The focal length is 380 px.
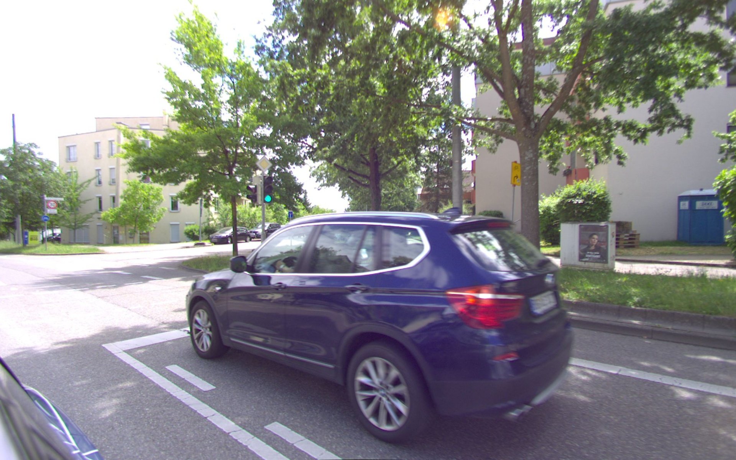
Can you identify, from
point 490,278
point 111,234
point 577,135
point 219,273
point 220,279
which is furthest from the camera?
point 111,234

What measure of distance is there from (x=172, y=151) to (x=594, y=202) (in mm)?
16481

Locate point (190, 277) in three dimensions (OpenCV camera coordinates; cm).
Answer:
(-597, 165, 1326)

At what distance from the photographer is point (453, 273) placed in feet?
11.4

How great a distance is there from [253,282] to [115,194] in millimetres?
35519

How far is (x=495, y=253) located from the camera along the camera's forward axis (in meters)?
2.40

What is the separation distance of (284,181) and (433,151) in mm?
9558

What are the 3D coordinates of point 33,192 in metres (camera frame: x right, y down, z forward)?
(-25.48, -2.75, 29.66)

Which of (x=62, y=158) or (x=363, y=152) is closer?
(x=363, y=152)

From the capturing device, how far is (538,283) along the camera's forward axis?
324cm

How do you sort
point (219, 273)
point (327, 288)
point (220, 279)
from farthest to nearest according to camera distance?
point (219, 273) → point (220, 279) → point (327, 288)

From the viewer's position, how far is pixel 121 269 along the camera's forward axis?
17.1m

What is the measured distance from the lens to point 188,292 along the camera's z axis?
389 inches

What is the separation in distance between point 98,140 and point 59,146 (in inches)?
264

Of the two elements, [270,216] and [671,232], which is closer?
[671,232]

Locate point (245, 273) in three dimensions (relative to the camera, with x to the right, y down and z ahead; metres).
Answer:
(-4.25, 1.59, 13.91)

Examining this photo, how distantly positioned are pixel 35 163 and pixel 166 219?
1240 cm

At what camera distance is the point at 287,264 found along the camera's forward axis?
16.9 meters

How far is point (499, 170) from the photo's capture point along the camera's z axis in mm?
27085

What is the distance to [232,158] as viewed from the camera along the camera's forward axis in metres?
19.1

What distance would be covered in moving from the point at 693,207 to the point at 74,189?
4740 cm

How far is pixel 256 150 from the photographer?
55.3 feet

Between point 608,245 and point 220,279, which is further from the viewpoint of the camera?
point 220,279
